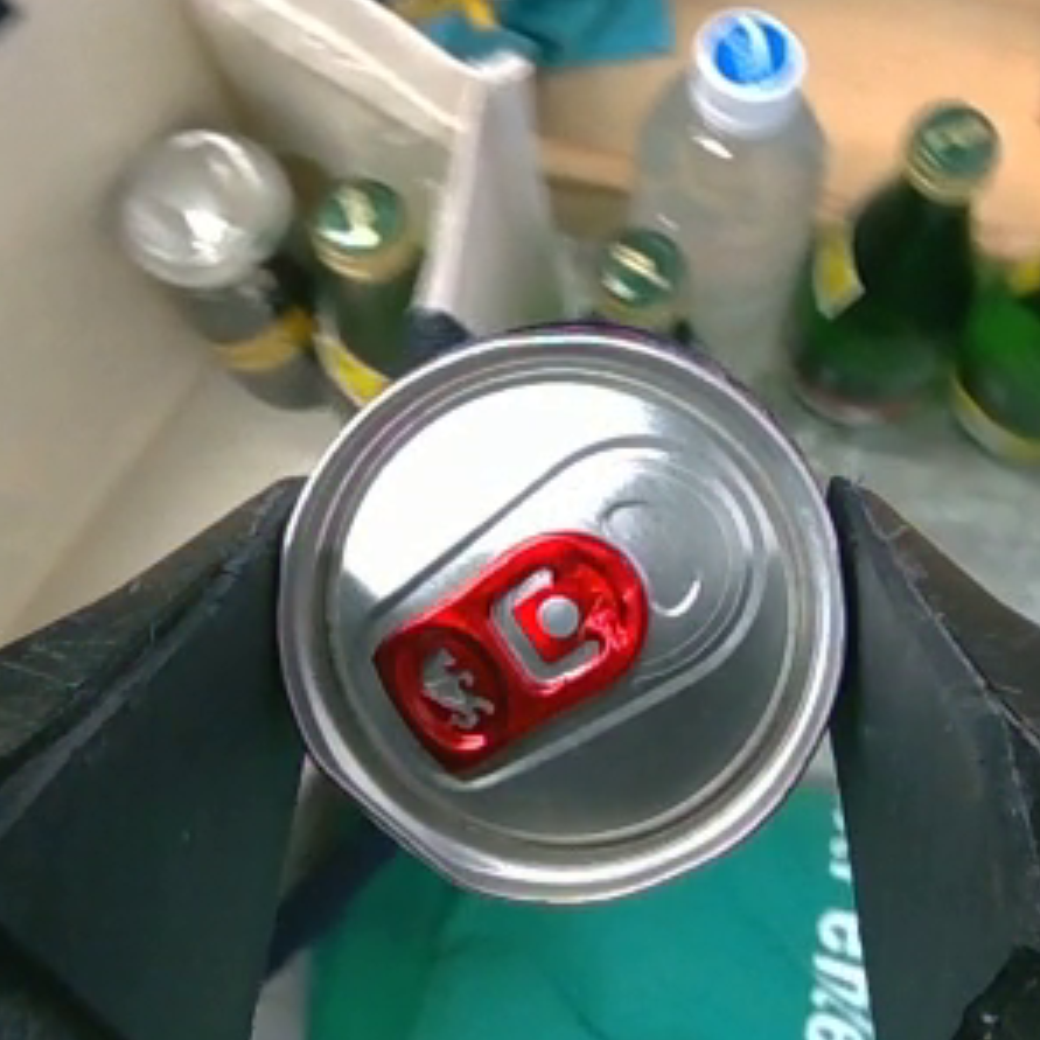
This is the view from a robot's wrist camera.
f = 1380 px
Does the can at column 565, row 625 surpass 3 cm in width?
yes
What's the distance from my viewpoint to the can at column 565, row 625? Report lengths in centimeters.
12.4 cm
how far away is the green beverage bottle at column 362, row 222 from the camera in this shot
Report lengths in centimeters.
39.9 cm
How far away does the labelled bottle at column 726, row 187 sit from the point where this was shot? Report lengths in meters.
0.433 m
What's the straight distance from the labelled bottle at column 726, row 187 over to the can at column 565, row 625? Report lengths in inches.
12.6 in
